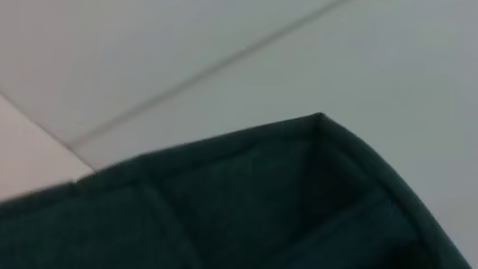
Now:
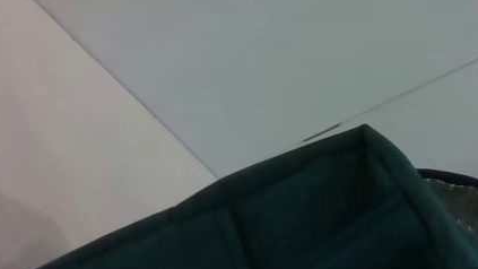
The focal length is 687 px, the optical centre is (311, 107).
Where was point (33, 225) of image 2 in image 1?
out of view
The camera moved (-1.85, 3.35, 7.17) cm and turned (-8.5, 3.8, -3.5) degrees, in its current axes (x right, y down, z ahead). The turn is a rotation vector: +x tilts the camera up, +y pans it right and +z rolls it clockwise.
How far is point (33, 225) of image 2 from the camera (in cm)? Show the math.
In image 1: out of view, so can't triangulate
Depth by eye ≈ 33.5 cm
